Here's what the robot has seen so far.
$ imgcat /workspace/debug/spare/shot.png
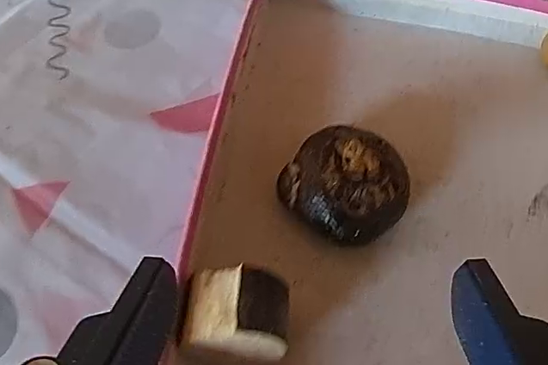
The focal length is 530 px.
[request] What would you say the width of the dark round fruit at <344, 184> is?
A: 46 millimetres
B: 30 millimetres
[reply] A: 46 millimetres
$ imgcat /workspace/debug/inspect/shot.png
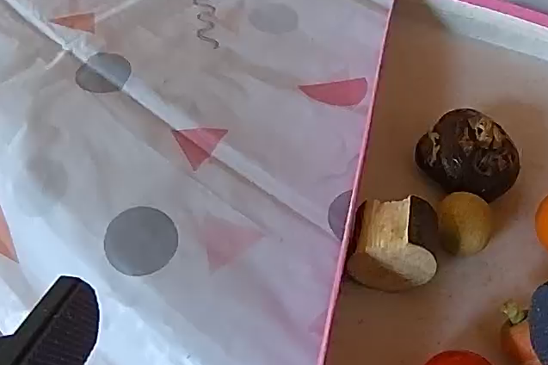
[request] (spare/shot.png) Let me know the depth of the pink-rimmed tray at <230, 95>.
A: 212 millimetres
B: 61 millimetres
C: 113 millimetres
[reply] A: 212 millimetres
